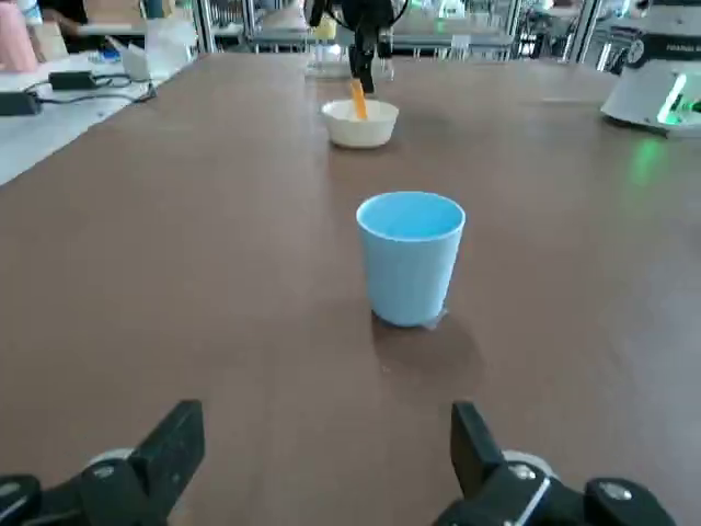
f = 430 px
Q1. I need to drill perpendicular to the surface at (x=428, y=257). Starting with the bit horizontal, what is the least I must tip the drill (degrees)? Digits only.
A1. 2

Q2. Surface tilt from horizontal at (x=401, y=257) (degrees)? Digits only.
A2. 88

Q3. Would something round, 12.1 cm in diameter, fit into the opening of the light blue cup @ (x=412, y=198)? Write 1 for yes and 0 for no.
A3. 0

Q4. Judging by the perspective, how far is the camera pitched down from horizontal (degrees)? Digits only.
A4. 35

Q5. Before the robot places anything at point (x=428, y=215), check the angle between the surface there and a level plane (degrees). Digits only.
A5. 73

